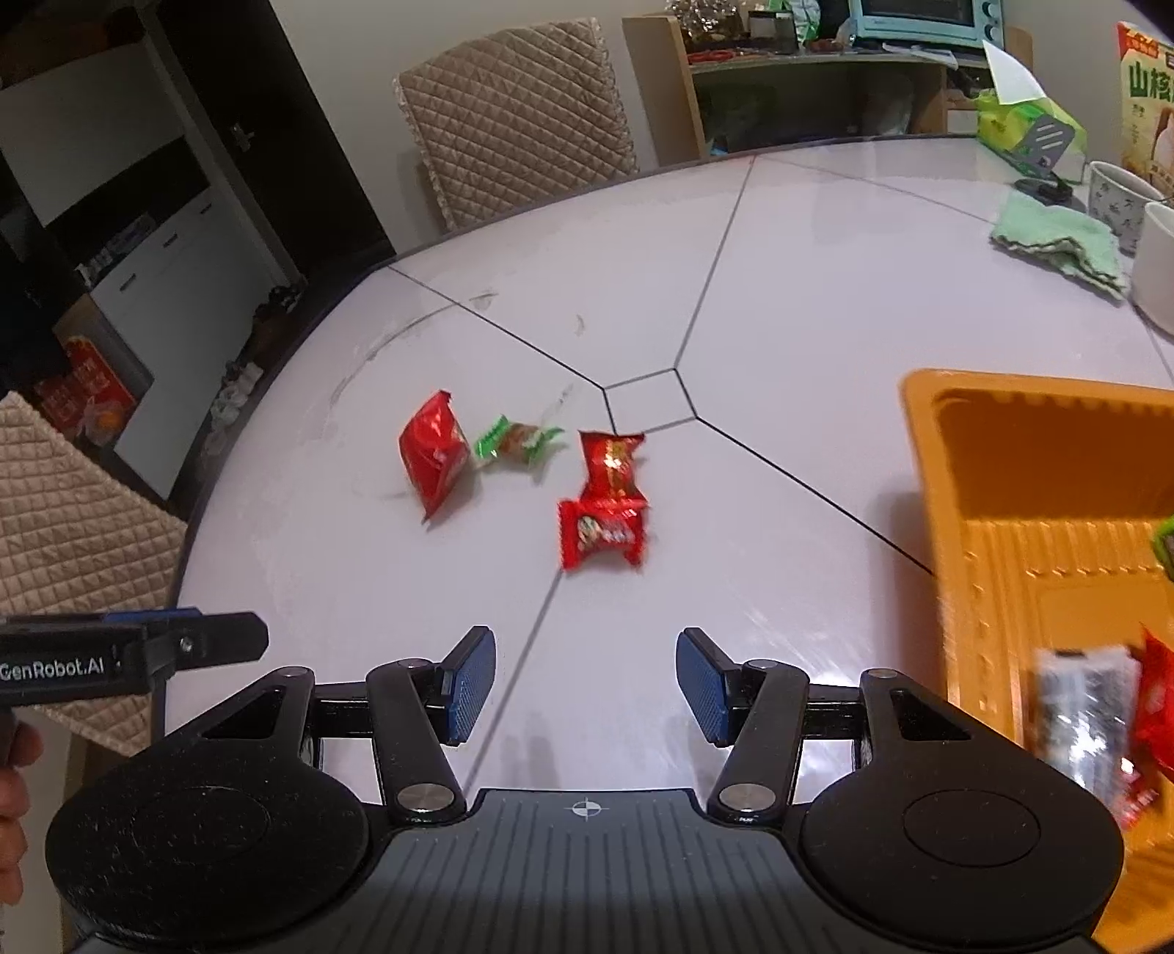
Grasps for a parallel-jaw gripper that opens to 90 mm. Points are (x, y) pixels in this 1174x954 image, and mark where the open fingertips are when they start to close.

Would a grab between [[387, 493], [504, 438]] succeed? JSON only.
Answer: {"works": true}

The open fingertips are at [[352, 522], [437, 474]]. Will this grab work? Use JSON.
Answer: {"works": false, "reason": "finger_hits_object"}

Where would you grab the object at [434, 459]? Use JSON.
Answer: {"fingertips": [[400, 487], [489, 440]]}

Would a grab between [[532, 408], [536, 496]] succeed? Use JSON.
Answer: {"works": true}

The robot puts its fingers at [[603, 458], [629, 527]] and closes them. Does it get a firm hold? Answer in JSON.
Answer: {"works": false, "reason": "too_narrow"}

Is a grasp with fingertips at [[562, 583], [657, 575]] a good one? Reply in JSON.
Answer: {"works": false, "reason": "slips"}

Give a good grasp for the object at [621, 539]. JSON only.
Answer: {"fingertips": [[569, 495], [663, 486]]}

